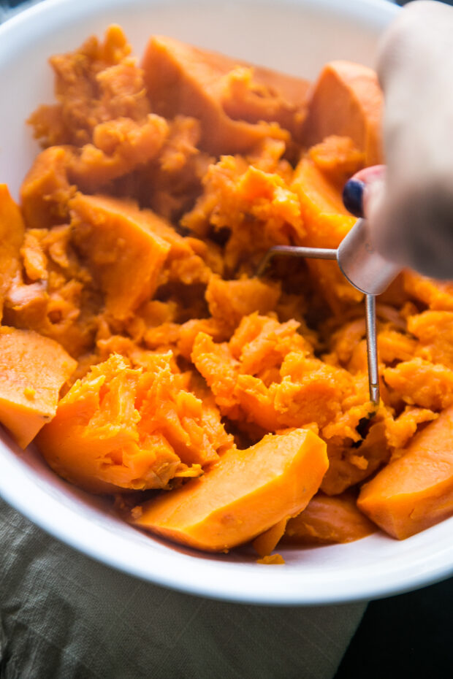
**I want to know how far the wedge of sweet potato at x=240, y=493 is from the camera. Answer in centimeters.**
30.8

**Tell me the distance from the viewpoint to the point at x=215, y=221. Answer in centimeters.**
38.8

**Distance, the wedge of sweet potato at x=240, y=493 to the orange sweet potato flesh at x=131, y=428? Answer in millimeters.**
46

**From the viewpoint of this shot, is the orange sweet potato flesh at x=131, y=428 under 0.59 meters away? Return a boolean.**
True

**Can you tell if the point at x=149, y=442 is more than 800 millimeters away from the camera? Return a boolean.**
False

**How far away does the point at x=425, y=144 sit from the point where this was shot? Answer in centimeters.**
23.0

